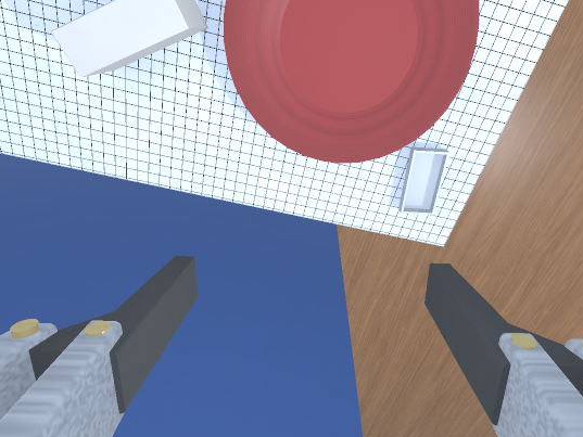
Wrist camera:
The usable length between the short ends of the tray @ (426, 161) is 62 mm.
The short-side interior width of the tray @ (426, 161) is 30 mm.
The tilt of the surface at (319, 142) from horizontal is 19 deg.
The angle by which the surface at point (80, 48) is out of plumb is 90 deg.
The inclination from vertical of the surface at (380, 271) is 90 deg.
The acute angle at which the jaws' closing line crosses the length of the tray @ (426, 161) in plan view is 88 deg.
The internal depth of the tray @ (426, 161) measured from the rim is 8 mm.
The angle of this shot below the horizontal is 60 deg.
